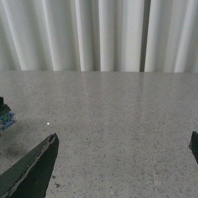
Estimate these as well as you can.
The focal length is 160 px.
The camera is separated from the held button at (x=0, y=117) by 289 mm.
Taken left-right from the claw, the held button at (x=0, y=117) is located 197 mm to the left.
